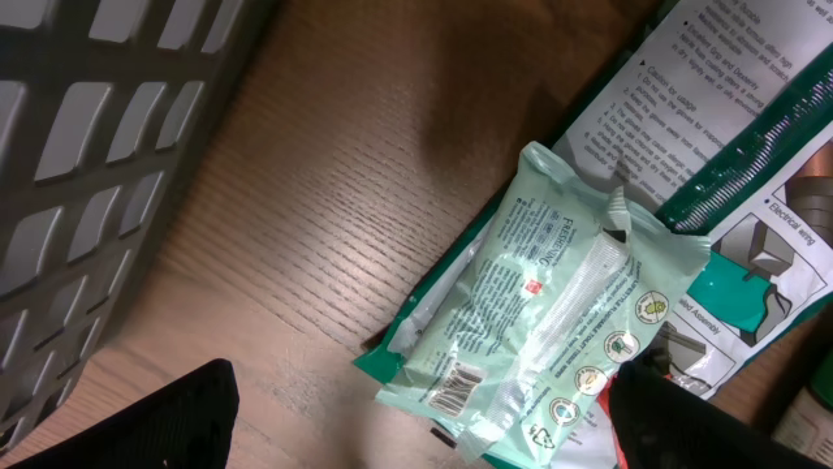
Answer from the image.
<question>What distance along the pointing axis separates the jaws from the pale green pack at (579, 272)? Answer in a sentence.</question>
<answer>The fingertips would draw even with the pale green pack at (579, 272) after a forward move of 0.065m.</answer>
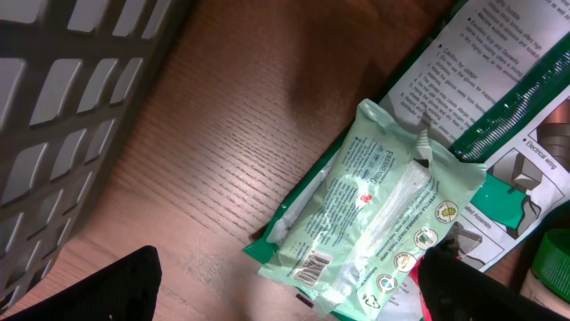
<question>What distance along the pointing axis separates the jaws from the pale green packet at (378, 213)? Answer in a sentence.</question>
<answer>The fingertips would draw even with the pale green packet at (378, 213) after a forward move of 0.065m.</answer>
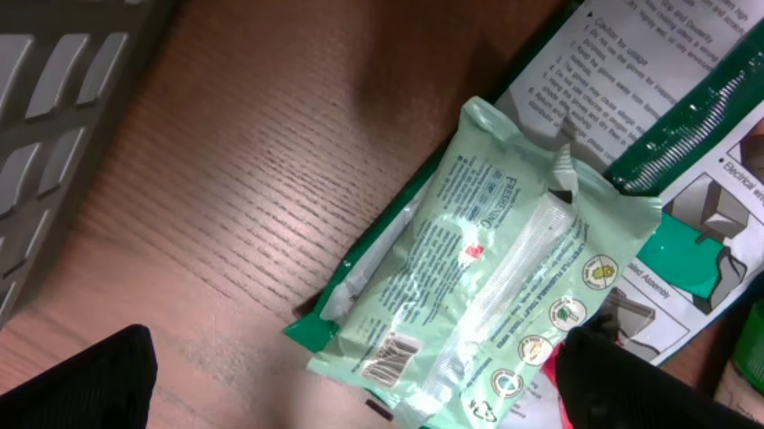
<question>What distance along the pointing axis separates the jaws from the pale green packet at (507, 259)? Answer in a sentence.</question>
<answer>The fingertips would draw even with the pale green packet at (507, 259) after a forward move of 0.065m.</answer>
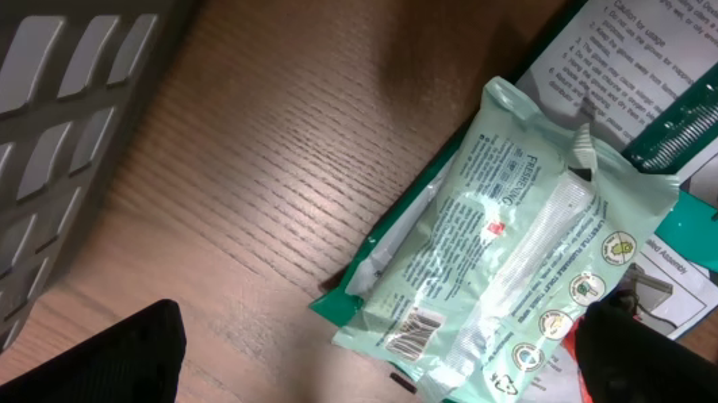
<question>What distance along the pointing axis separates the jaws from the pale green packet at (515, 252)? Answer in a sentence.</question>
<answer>The fingertips would draw even with the pale green packet at (515, 252) after a forward move of 0.065m.</answer>
